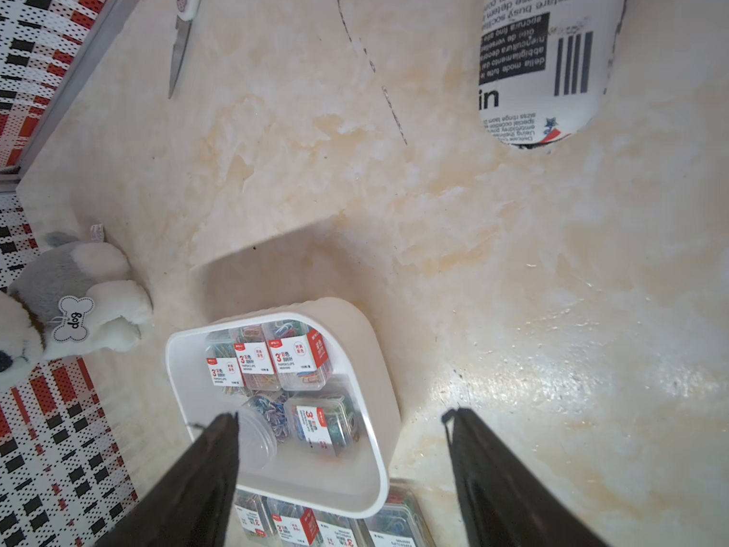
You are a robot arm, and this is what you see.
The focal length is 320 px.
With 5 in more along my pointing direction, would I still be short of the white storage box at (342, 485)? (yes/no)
no

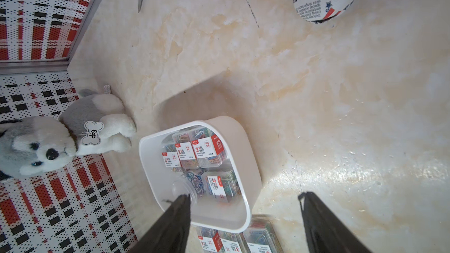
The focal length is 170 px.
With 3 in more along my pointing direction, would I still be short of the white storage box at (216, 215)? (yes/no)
yes

